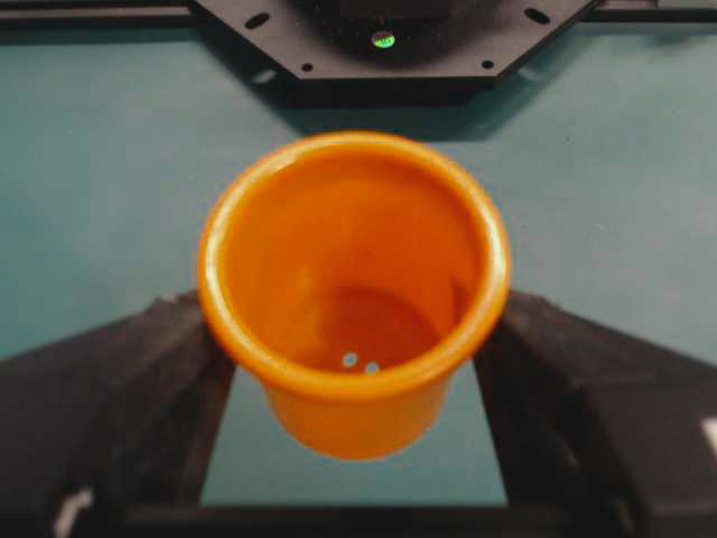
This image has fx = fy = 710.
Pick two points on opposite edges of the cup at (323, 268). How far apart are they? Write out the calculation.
True span ~ 5.2 cm
Edges: (219, 201), (465, 359)
Span in the image = sqrt((465 - 219)**2 + (359 - 201)**2) = 292 px
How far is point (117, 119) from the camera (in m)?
0.307
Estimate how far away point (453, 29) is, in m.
0.308
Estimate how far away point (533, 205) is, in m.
0.271
